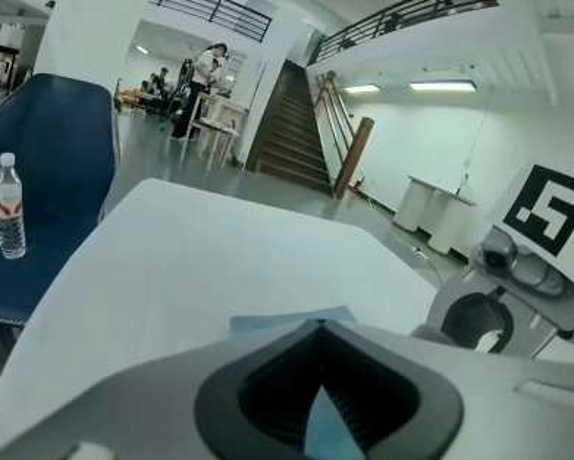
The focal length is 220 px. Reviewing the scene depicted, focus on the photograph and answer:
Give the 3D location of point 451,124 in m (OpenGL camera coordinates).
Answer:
(2.516, 1.624, -2.628)

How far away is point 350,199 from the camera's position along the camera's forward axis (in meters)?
3.584

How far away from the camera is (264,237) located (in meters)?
0.411

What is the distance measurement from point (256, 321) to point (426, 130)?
4012 millimetres

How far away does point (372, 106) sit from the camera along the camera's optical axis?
401.7 centimetres

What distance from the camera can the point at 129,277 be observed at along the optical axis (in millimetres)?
210

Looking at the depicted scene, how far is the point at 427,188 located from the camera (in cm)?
274.5

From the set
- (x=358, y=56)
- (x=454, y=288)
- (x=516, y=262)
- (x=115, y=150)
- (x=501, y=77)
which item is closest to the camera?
(x=516, y=262)

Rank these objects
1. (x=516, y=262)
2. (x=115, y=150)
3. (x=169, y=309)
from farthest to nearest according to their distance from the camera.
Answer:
1. (x=115, y=150)
2. (x=169, y=309)
3. (x=516, y=262)

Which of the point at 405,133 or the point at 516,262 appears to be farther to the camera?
the point at 405,133

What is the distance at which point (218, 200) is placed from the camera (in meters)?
0.491

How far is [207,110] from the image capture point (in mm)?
2649

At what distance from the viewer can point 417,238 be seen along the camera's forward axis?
2.721m

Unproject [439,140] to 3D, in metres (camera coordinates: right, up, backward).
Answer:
(2.375, 1.395, -2.805)

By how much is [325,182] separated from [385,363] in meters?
3.411

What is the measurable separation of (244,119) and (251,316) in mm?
3036

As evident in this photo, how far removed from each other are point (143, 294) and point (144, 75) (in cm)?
644.6

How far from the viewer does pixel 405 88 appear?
3.331 m

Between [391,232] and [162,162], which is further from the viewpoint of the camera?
[391,232]

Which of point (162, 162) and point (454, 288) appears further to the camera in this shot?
point (162, 162)

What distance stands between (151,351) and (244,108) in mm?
3116

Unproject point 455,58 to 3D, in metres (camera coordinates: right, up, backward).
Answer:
(2.253, 2.351, -1.974)

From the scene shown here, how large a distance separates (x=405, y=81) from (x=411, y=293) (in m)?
4.356
